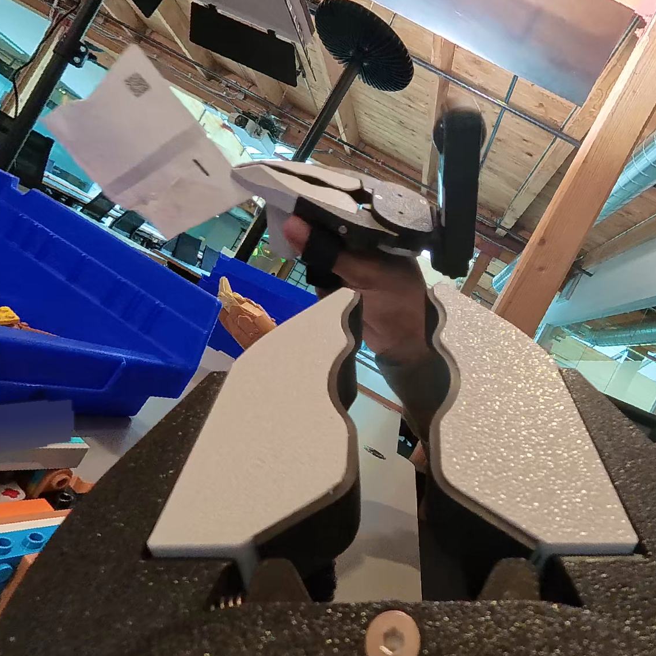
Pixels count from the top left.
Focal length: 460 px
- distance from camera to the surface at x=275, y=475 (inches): 3.0
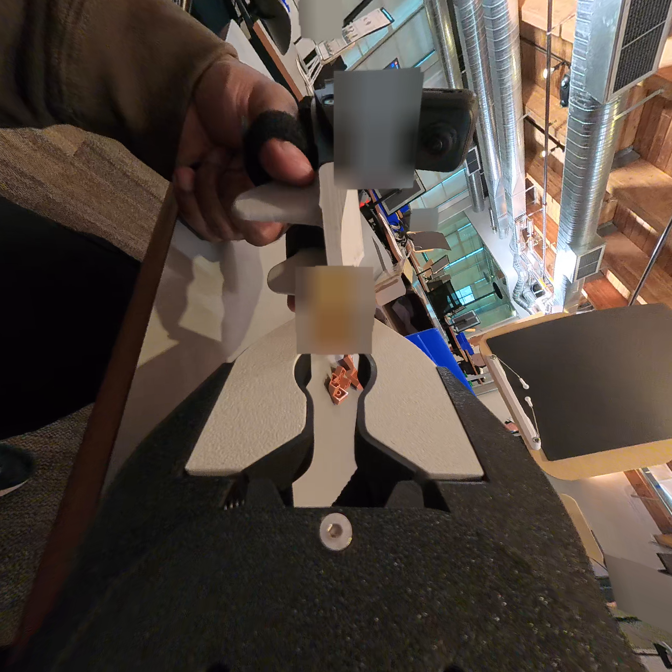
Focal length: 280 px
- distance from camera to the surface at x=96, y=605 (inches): 1.7
